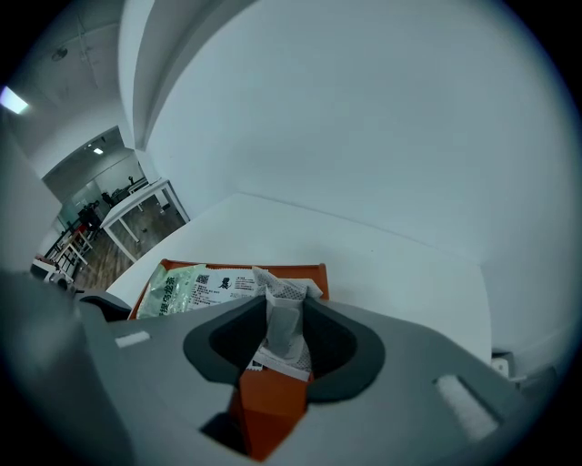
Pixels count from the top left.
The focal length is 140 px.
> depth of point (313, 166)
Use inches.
Approximately 11.8 in.
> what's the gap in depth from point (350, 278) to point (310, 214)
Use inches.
Approximately 5.8 in.
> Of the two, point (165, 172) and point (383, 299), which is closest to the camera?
Point (383, 299).
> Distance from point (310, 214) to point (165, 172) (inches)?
Approximately 76.5 in.
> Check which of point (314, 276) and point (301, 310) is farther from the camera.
Point (314, 276).
